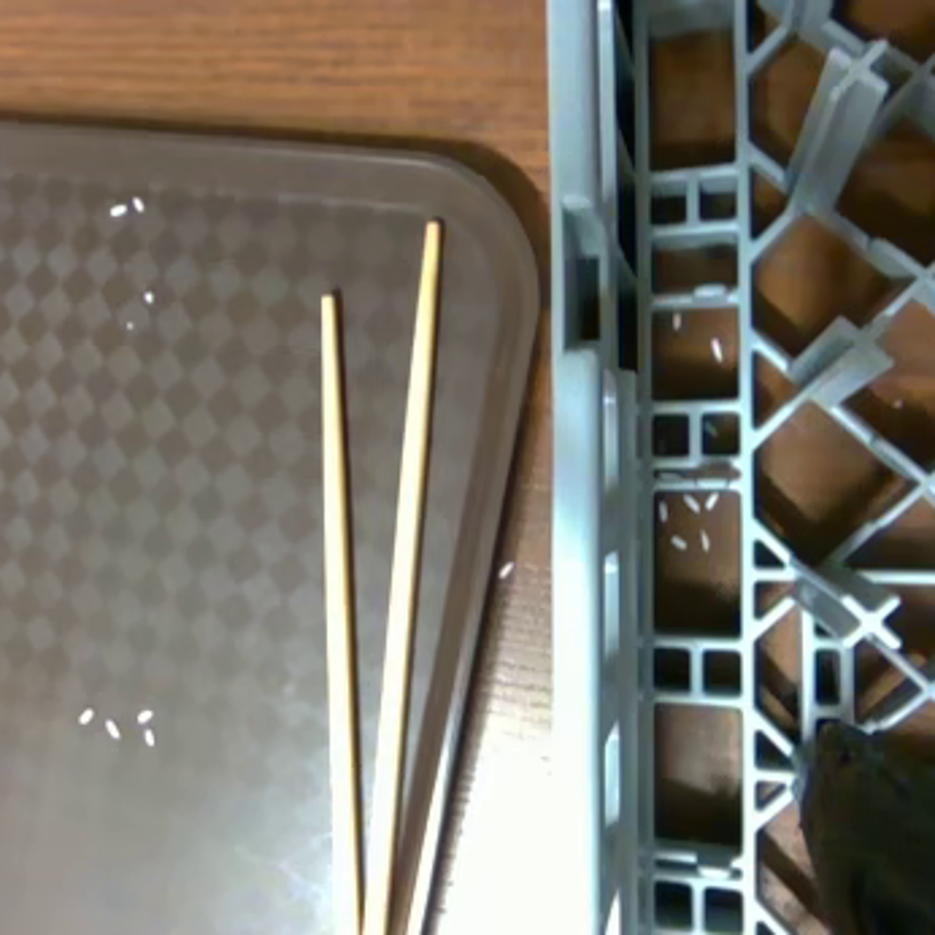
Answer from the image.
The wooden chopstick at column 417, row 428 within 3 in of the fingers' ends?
no

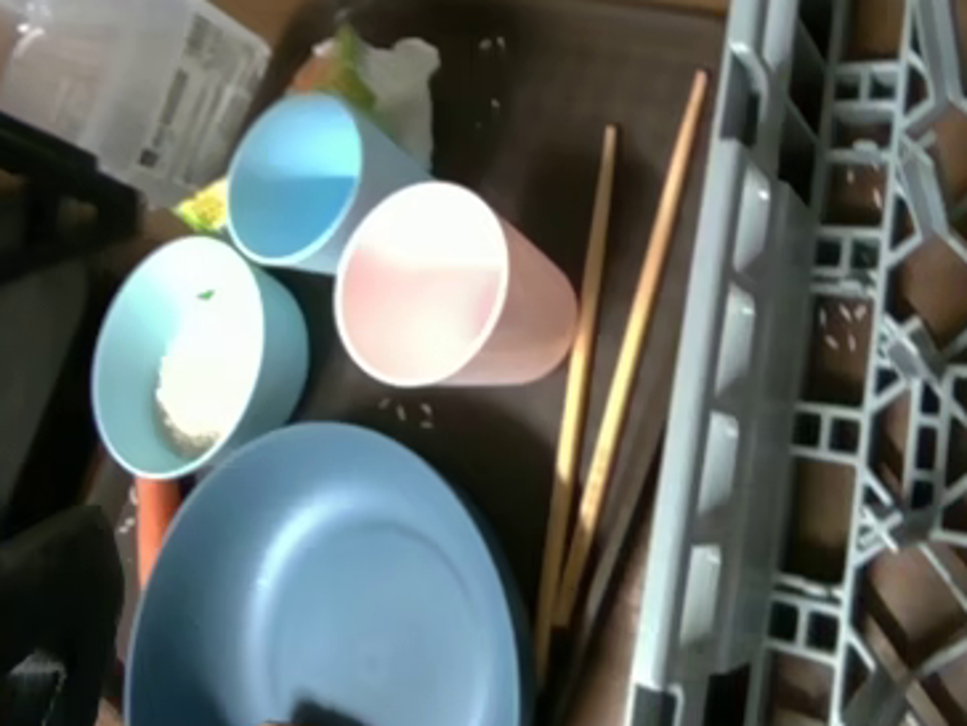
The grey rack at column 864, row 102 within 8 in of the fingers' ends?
no

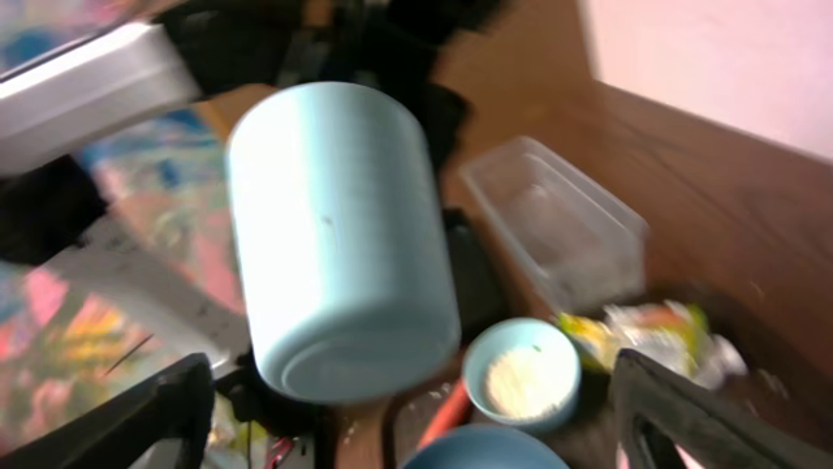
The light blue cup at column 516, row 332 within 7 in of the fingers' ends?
no

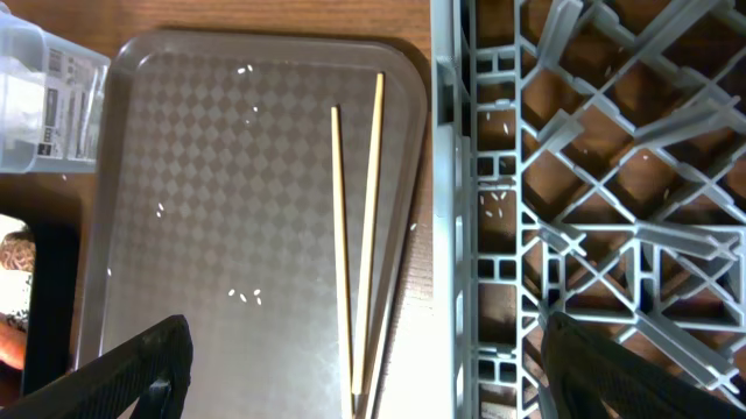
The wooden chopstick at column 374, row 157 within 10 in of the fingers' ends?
yes

